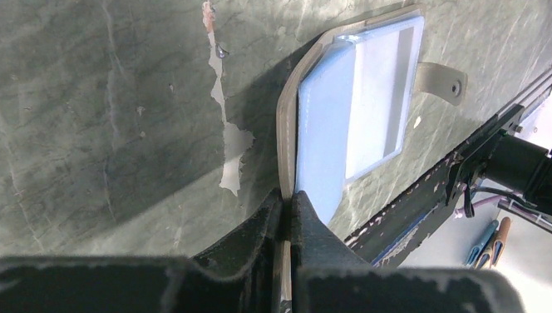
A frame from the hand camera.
What is the distance between the camera and the surface at column 22, row 78? Measure in m.
0.101 meters
From the camera's point of view, is the surface at column 244, row 265 more than 0.1 meters away?
no
What is the true 3D distance from the surface at column 524, row 204 to the surface at column 294, row 241? Measure in m.
0.454 meters
Check if the surface at column 294, row 241 is closer to camera than the surface at column 417, row 178.
yes
Please verify whether the lens is less than 0.38 meters from the surface at column 278, row 47.
yes
the depth at the surface at column 446, row 119? Measure in m.
0.320 meters
